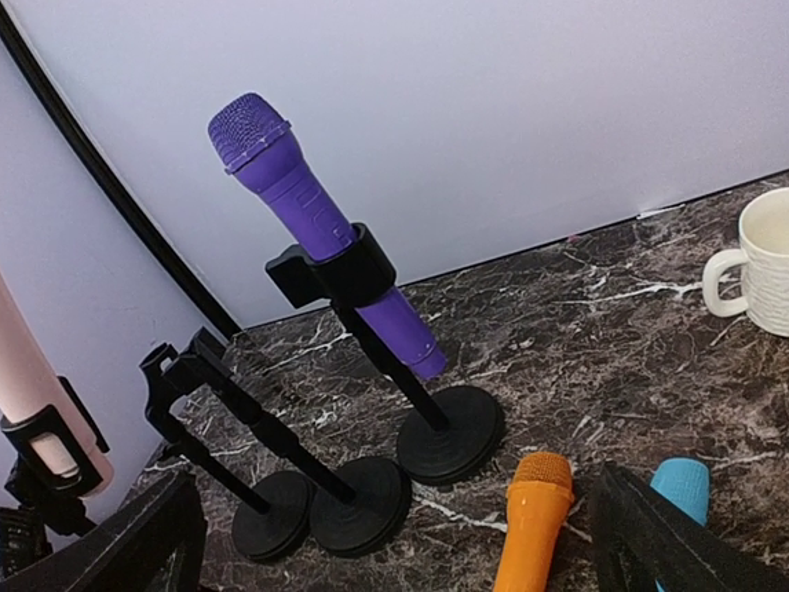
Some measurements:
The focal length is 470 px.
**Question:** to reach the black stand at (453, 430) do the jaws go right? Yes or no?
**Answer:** Yes

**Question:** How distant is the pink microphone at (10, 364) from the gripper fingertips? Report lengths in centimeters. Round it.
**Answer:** 17 cm

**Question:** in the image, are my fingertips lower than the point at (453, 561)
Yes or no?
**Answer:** No

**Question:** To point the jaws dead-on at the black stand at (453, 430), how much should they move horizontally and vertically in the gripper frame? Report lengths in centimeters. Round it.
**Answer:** Right by 5 cm, down by 23 cm

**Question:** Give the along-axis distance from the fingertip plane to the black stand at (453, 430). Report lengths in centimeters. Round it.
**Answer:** 24 cm

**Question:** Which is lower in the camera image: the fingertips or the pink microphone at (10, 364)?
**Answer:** The fingertips

